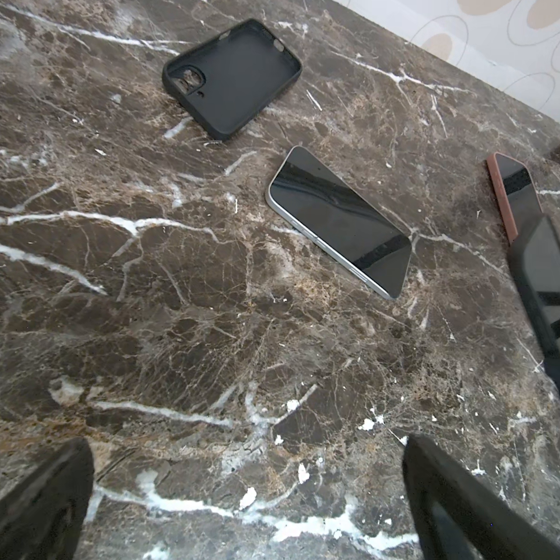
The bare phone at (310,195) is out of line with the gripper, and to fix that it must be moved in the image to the left.
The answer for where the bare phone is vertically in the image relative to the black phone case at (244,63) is down.
